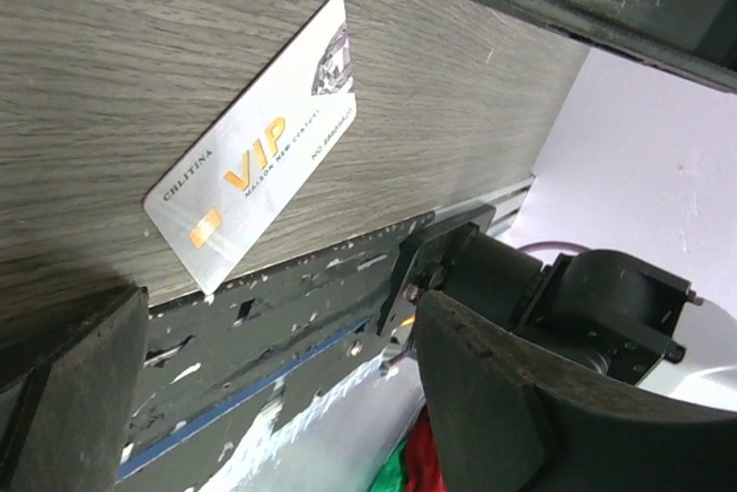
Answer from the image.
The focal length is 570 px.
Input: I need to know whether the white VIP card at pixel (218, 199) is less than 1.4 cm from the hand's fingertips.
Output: No.
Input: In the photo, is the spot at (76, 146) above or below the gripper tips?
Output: Above.
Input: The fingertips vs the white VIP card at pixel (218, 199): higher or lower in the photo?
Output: Lower.
